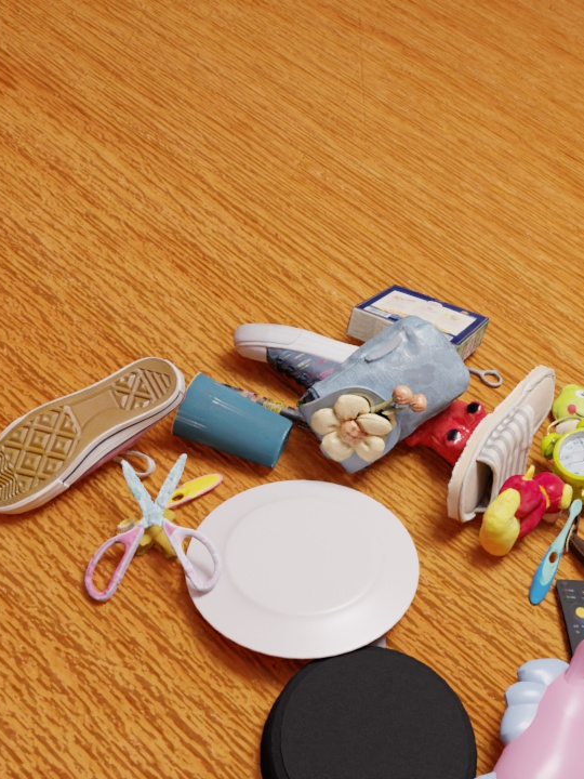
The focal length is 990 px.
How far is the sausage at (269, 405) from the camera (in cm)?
118.6
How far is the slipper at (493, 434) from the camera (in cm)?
116.8
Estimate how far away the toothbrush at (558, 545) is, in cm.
111.5
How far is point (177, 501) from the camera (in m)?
1.063
